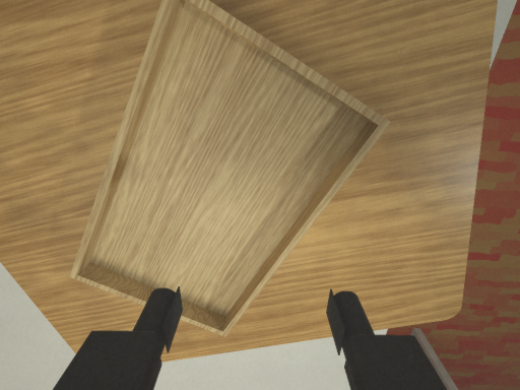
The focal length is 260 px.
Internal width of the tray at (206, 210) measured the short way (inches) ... 5 inches
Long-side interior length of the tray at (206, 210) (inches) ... 8 inches
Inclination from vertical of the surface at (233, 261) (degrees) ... 90 degrees
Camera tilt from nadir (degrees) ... 25 degrees
